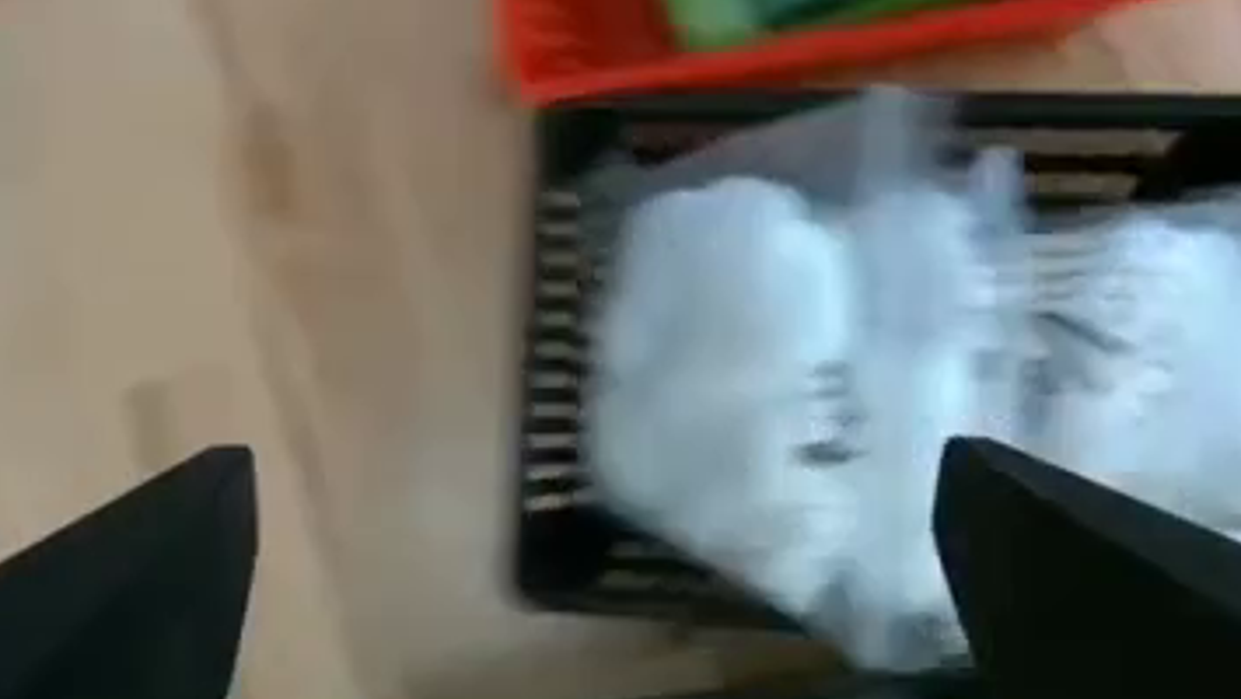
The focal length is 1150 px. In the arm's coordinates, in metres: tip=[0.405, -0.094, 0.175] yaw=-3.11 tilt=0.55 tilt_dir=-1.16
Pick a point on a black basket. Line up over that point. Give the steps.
Black basket: pixel (1123, 148)
Where the gripper would land: (707, 494)
Gap right in the image ≈ 0.084 m
Gap up in the image ≈ 0.069 m
Image right, in the arm's axes = (cos(yaw), sin(yaw)) = (cos(-3.11), sin(-3.11)) = (-1.000, -0.032)
Image up, in the arm's axes = (-sin(yaw), cos(yaw)) = (0.032, -1.000)
Move = gap right * image right + gap up * image up = 0.084 * (-1.000, -0.032) + 0.069 * (0.032, -1.000) = (-0.082, -0.072) m
Target = tip + move = (0.405, -0.094) + (-0.082, -0.072) = (0.323, -0.166) m
Distance to move = sqrt((-0.082)^2 + (-0.072)^2) = 0.109 m
Already lined up (within 0.02 m)? 0.109 >= 0.02, so no
